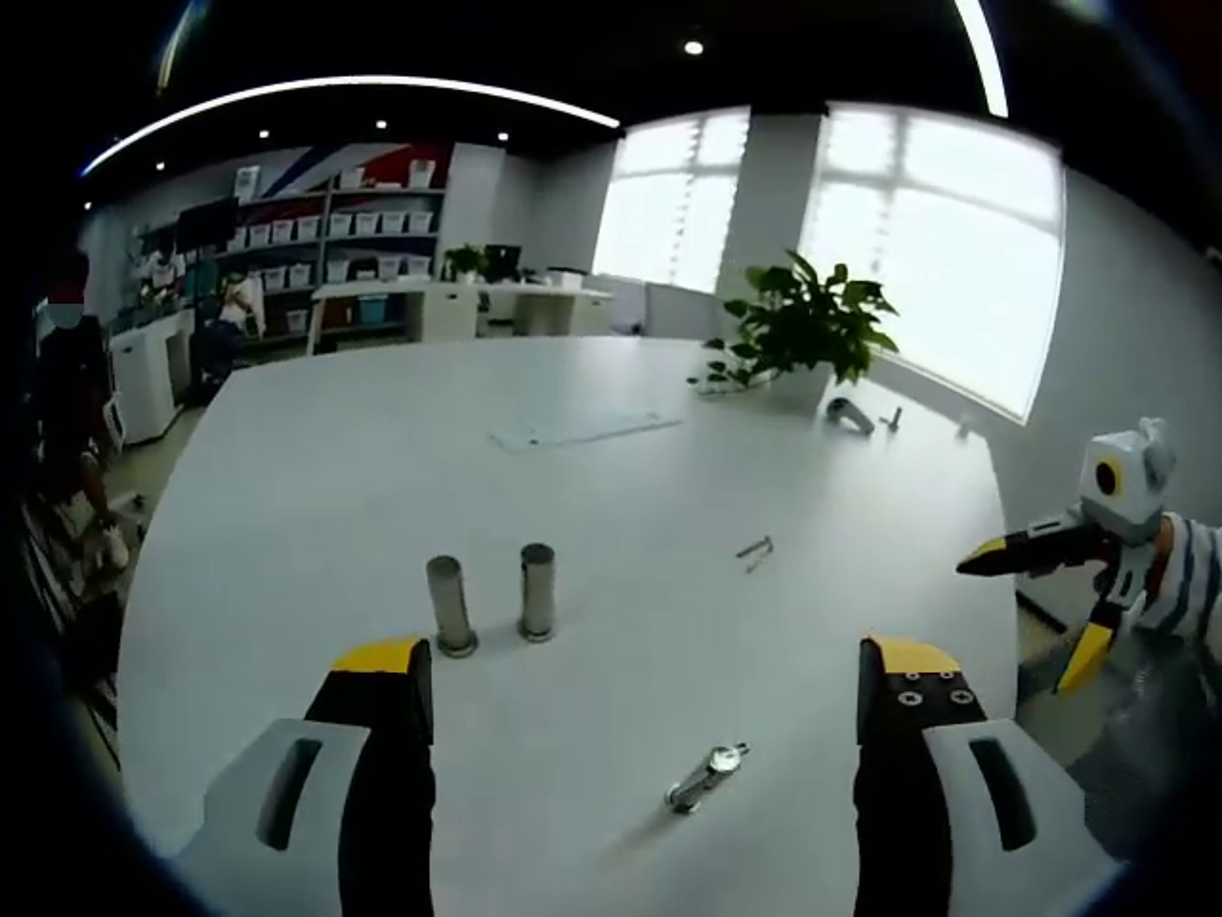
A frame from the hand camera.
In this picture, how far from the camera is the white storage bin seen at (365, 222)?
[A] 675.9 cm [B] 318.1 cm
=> B
